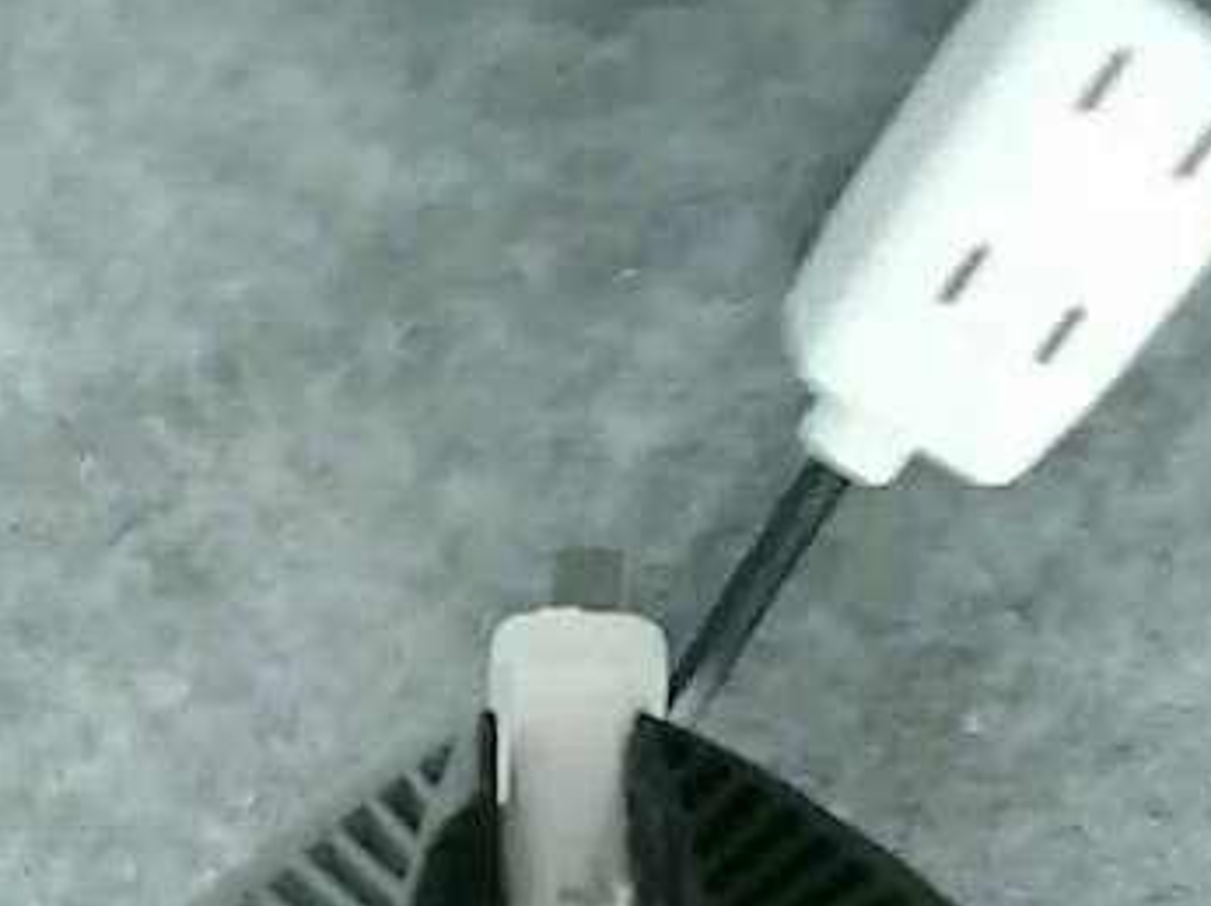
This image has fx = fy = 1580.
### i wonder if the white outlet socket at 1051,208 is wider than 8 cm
no

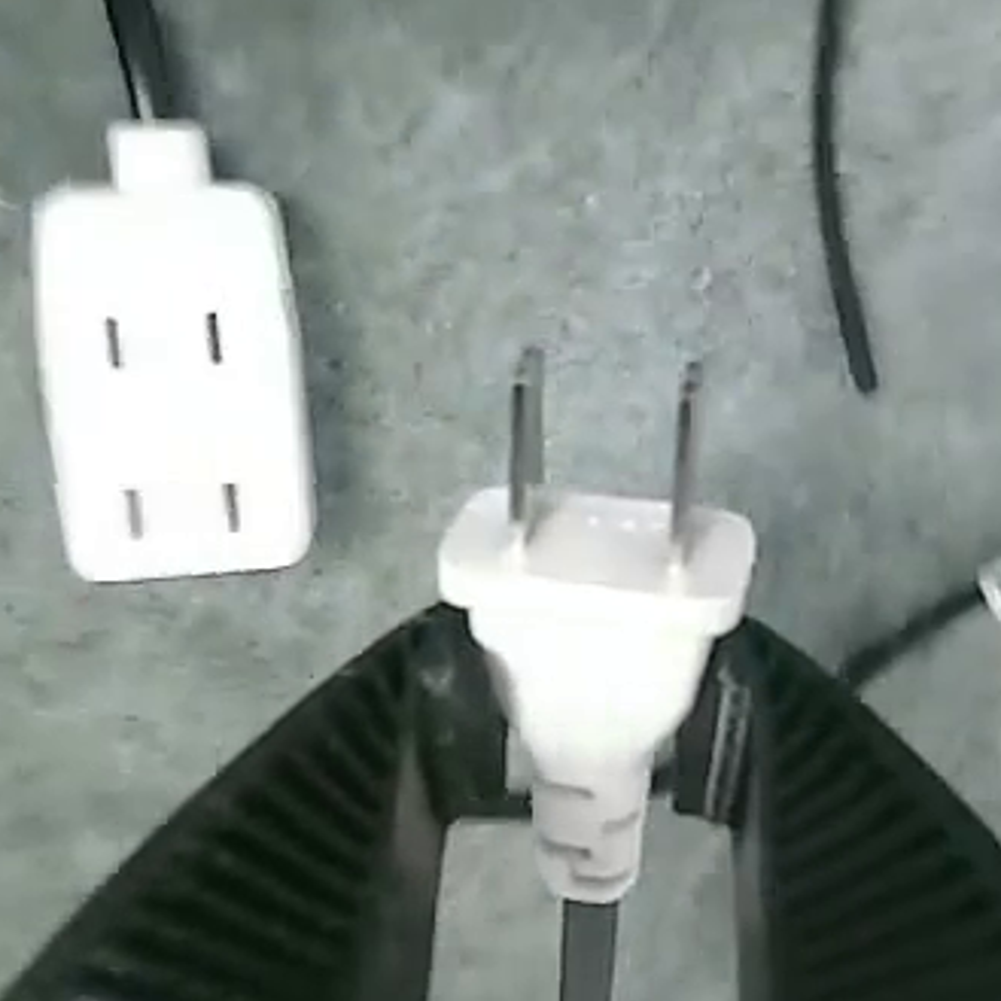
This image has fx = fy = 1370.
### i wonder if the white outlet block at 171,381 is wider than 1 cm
yes

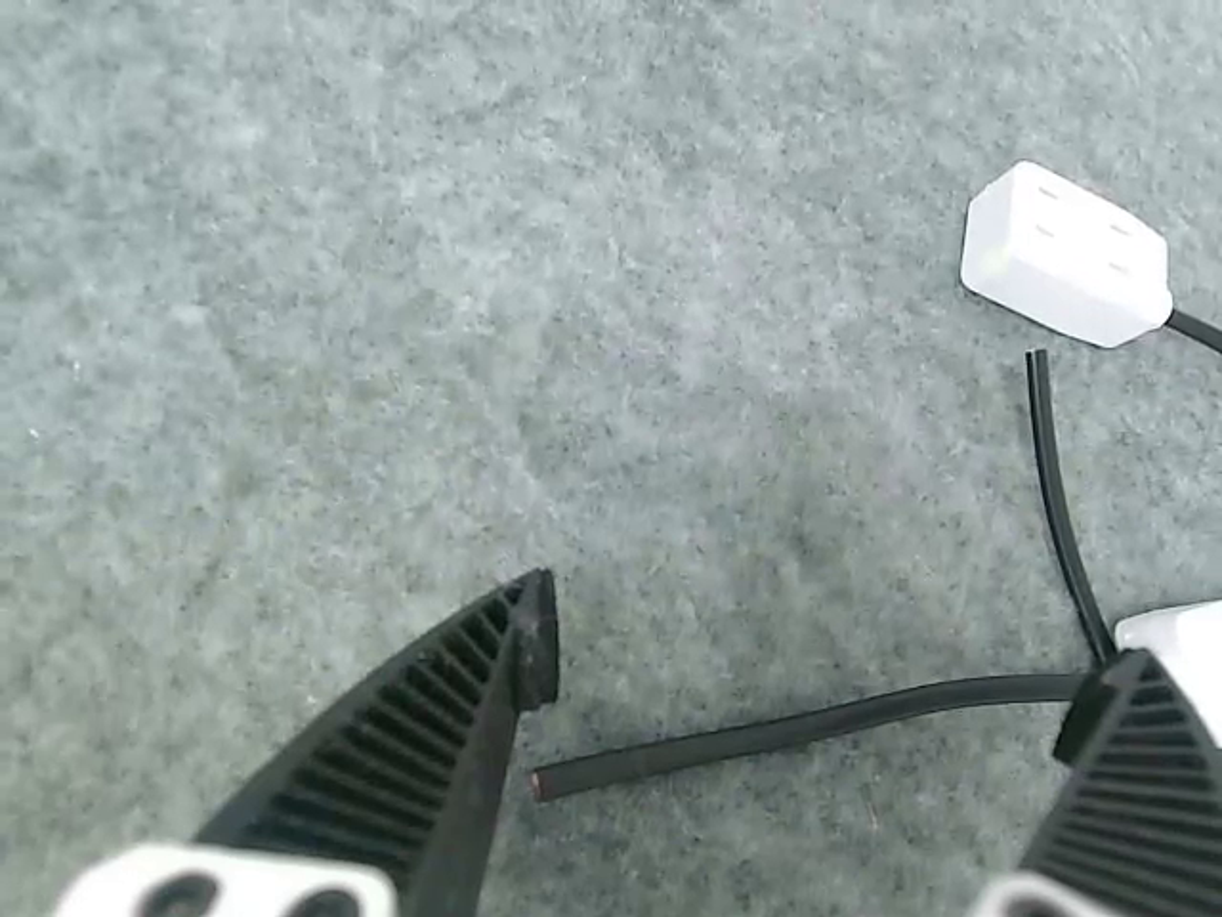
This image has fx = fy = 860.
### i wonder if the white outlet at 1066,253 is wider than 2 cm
yes

